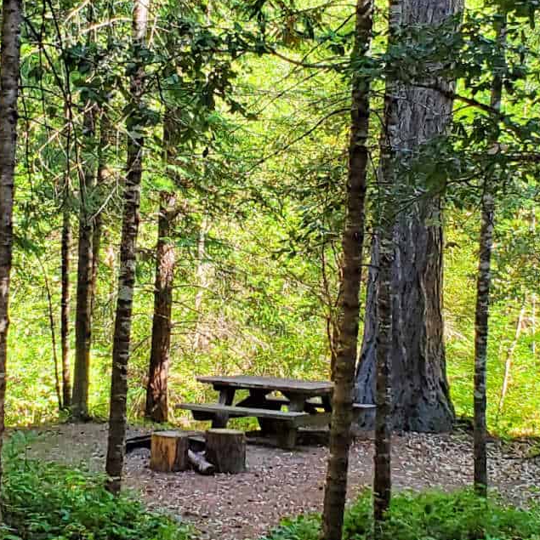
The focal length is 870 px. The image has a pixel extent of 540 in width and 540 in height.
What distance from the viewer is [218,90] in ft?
20.6

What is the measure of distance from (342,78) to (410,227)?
6.46 meters

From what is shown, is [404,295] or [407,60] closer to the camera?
[407,60]

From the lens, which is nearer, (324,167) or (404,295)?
(324,167)

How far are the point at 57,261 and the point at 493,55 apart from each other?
14.6 meters

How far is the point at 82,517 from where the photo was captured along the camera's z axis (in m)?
7.83

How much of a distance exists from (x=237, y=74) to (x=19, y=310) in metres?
16.8

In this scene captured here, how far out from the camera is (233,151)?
1388cm

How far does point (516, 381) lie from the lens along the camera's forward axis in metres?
19.8

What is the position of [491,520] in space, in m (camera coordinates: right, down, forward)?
(1.92, 2.17, 7.50)

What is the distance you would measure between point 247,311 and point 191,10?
814 centimetres

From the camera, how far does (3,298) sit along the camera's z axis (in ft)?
19.7

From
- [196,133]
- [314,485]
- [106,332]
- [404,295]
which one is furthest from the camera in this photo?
[106,332]

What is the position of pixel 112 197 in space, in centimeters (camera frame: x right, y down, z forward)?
(-174, -80, 975)

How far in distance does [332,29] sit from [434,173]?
1890mm

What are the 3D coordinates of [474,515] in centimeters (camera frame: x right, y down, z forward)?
(181, 218, 769)

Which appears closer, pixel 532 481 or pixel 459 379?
pixel 532 481

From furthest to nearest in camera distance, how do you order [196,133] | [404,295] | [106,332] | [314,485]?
[106,332] → [404,295] → [314,485] → [196,133]

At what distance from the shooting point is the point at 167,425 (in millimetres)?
14570

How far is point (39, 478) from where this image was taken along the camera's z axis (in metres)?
8.68

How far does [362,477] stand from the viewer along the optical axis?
1055cm

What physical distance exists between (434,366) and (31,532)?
7366 mm

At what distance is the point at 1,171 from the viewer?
5935 millimetres
